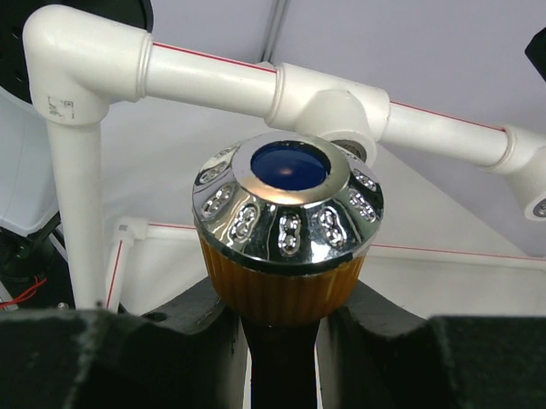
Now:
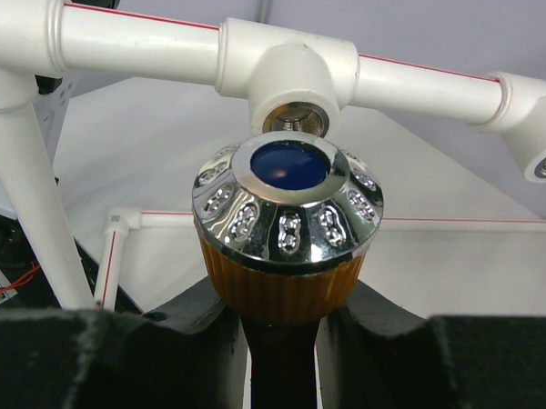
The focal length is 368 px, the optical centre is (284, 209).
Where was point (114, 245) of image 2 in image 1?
[120, 254]
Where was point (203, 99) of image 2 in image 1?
[212, 115]
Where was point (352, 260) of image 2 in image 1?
on the gripper
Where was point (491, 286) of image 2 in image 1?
hidden
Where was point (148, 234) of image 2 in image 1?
[153, 246]
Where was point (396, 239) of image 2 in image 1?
[391, 266]
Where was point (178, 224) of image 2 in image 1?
[182, 238]
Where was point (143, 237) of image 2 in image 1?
[147, 248]
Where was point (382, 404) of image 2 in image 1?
on the gripper
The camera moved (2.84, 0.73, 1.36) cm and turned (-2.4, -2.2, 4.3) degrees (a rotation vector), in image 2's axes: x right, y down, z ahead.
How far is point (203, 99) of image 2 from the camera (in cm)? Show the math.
In image 1: (212, 115)
Lens distortion: small
Corrected for the turn = (212, 115) rotated by (2.4, 2.2, -4.3) degrees = (218, 104)
Parallax in x = 218 - 203 = 15 px
Pixels from centre = 218 - 284 = -66 px
Depth = (focal length * move right - pixels from centre * move ahead) / parallax = (368 * 2.84 - (-66) * 1.36) / 15 = (1045.12 - (-89.76)) / 15 = 1134.88 / 15 = 75.7 cm
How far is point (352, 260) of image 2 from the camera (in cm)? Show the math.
In image 1: it moves with the camera, so can't triangulate
Depth: about 7.6 cm
